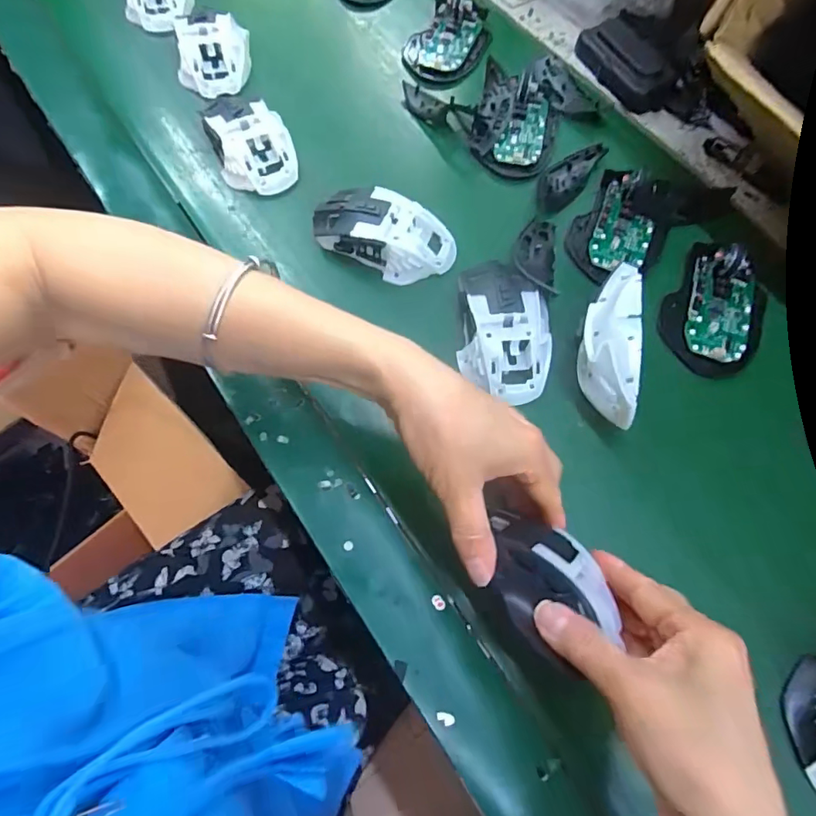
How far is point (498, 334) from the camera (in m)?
0.358
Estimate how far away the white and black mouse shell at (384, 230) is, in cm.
40.9
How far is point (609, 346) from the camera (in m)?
0.335
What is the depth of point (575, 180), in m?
0.444
